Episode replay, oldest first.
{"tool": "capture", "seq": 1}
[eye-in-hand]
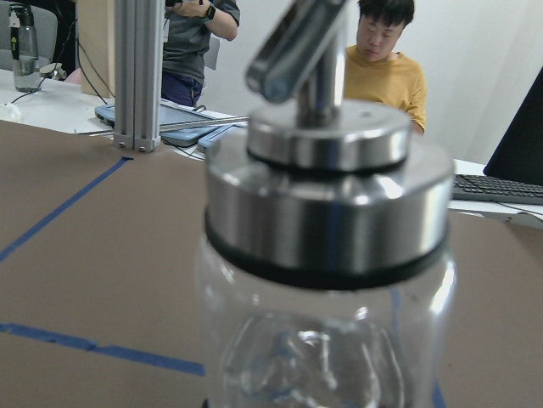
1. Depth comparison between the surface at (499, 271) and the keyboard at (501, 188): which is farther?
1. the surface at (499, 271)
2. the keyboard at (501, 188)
2. the keyboard at (501, 188)
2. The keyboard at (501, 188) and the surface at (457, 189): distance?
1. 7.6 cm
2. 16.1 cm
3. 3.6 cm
2. 16.1 cm
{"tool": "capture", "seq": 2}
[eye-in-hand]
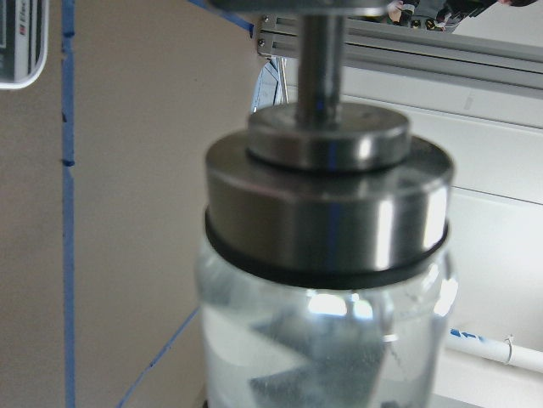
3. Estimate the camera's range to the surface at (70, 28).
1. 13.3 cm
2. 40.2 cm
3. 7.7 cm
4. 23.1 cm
4. 23.1 cm
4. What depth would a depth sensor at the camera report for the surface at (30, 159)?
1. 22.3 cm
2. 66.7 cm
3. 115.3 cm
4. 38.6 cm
1. 22.3 cm
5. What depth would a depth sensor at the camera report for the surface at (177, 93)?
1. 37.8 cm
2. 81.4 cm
1. 37.8 cm
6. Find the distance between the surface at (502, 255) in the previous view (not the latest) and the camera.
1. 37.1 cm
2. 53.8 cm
2. 53.8 cm
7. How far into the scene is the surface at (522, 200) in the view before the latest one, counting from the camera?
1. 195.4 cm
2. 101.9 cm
2. 101.9 cm
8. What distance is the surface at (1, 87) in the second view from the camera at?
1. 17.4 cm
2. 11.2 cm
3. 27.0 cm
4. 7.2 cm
1. 17.4 cm
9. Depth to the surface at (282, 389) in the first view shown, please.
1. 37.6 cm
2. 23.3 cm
2. 23.3 cm
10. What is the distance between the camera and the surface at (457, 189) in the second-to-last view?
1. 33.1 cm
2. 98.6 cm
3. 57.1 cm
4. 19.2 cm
2. 98.6 cm
